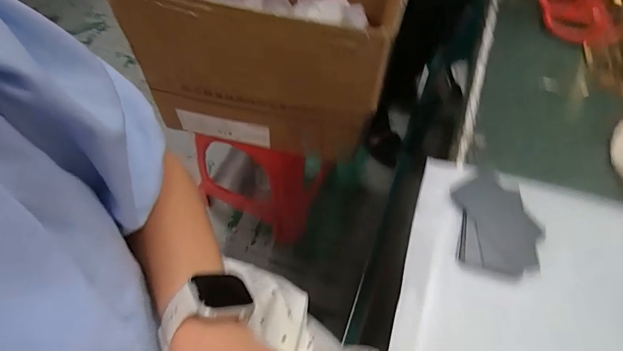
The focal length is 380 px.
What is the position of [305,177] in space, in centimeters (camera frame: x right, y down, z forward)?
(-2.0, 0.5, 120.0)

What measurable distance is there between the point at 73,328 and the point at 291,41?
0.419 m

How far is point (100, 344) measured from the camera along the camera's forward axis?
0.728ft

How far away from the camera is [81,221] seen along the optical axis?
0.232m

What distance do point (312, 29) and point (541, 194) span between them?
0.327 m

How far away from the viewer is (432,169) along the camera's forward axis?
400 mm

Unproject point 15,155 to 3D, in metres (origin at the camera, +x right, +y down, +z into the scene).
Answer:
(-0.152, -0.010, 0.197)

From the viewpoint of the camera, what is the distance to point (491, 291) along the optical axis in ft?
1.137

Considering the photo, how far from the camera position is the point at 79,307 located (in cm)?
21.7

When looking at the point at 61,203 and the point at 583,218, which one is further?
the point at 583,218

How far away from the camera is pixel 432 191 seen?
390mm

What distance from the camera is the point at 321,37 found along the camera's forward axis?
0.501m

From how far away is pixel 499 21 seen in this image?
0.527 meters

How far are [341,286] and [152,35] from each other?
28.91 inches

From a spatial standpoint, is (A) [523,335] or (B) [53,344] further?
(A) [523,335]

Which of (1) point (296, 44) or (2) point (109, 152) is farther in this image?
(1) point (296, 44)

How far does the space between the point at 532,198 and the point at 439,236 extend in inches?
4.06

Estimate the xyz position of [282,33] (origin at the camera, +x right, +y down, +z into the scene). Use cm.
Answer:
(-3.9, -18.8, 51.0)

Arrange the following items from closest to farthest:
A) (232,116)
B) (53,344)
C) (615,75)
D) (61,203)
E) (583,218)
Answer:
(53,344) → (61,203) → (583,218) → (615,75) → (232,116)

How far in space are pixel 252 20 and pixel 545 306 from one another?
0.459 metres

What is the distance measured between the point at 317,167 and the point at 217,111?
517 mm

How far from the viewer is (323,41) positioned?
50.7 cm

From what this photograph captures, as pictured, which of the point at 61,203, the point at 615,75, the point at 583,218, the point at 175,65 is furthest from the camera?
the point at 175,65
